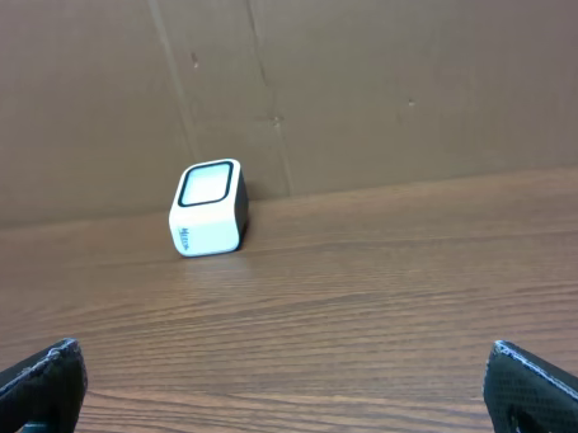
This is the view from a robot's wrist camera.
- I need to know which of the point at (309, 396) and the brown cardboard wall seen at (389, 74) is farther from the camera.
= brown cardboard wall seen at (389, 74)
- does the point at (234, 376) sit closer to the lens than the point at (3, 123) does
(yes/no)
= yes
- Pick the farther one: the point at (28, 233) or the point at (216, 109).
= point at (28, 233)
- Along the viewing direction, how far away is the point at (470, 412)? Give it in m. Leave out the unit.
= 0.275
